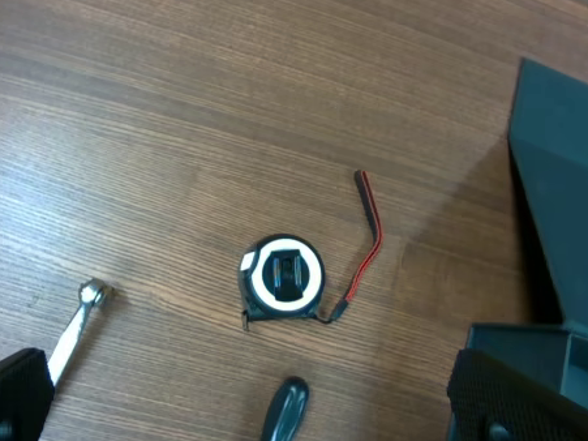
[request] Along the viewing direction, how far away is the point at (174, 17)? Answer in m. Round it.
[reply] 0.32 meters
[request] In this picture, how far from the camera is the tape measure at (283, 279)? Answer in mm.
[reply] 262 millimeters
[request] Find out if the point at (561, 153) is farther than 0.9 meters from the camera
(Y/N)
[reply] N
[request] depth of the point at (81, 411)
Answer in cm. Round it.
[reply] 25 centimeters
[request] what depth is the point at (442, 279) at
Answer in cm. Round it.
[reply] 33 centimeters
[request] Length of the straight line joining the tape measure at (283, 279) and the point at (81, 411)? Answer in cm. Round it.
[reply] 15 centimeters
